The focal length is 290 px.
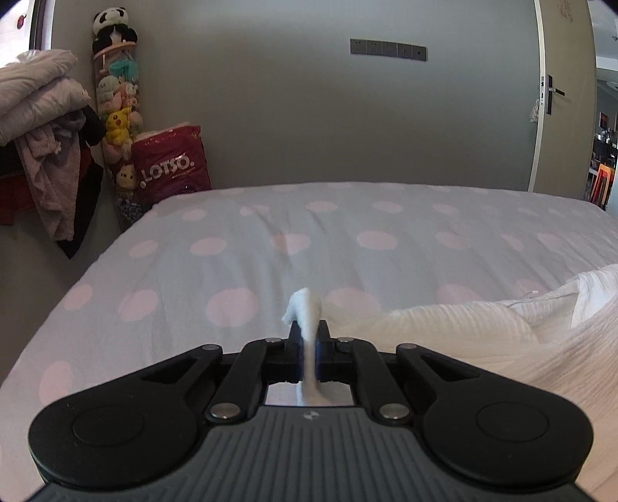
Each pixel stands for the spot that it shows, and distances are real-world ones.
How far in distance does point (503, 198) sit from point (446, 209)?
302mm

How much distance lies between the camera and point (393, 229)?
54.5cm

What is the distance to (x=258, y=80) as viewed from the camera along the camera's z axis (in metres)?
1.30

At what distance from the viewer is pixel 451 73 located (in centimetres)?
123.7

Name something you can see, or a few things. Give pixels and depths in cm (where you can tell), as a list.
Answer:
- white crinkled garment (483,340)
- red bag (170,166): 126.7 cm
- bed (270,247): 49.5 cm

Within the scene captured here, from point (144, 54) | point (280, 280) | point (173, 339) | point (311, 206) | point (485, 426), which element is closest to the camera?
point (485, 426)

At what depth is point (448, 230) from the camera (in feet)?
1.79

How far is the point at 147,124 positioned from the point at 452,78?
179.0cm

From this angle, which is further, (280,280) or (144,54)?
(144,54)

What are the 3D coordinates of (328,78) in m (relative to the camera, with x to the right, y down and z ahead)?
(0.095, -0.950, 1.307)

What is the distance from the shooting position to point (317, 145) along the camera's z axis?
147.4 cm

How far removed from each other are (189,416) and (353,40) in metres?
1.68

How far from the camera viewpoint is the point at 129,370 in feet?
0.87

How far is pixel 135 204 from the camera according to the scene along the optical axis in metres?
1.41

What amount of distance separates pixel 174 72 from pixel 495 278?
5.684 ft

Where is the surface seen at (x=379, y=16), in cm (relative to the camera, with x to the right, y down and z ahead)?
(37.9, -131.0, 111.6)

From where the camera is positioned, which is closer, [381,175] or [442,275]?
[442,275]

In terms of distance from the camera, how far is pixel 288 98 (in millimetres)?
1357
